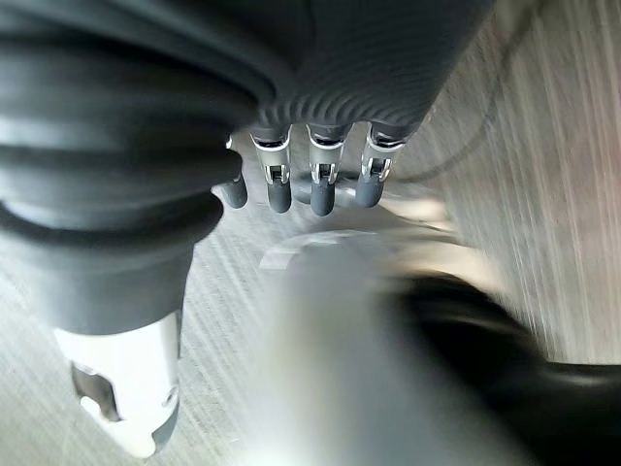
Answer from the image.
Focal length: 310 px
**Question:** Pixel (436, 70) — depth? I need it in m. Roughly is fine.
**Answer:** 0.07 m

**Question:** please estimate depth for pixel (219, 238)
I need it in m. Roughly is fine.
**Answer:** 0.75 m

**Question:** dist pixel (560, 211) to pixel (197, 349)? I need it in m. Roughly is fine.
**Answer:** 0.94 m

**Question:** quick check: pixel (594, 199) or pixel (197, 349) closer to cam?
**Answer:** Pixel (594, 199)

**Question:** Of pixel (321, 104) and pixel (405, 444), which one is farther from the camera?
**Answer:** Pixel (405, 444)

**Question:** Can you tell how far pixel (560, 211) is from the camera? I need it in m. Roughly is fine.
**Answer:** 0.63 m

